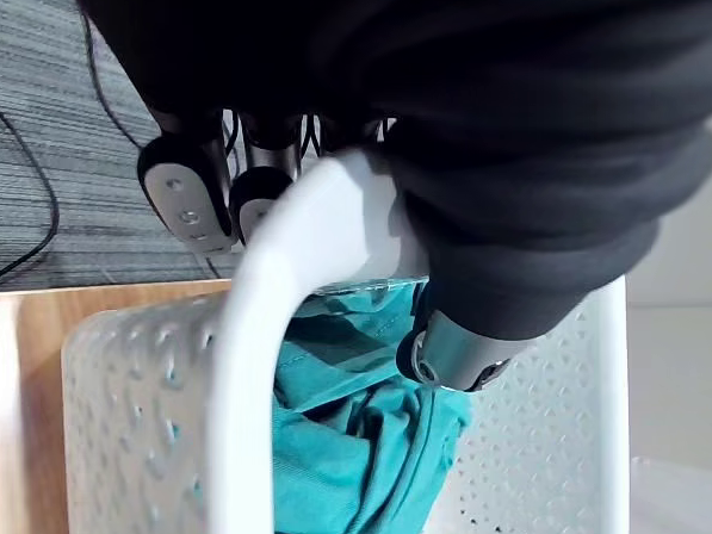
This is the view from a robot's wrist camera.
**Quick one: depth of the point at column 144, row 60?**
2.7 inches

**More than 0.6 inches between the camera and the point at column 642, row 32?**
Yes

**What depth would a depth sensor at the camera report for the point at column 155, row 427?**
2.6 inches

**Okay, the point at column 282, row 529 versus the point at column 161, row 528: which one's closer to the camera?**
The point at column 161, row 528

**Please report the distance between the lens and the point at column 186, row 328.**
2.4 inches

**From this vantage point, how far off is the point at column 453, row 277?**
2.7 inches

